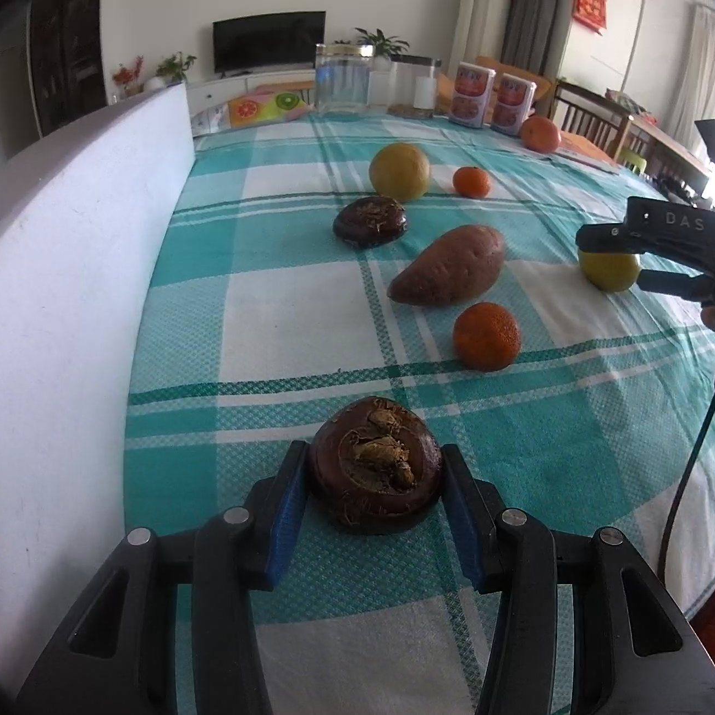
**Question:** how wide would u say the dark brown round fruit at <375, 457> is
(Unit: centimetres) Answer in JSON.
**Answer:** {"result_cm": 4.2}

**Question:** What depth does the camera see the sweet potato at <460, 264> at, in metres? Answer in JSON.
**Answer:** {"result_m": 0.157}

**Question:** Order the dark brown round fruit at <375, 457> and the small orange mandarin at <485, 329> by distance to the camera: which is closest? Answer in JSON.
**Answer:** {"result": "dark brown round fruit"}

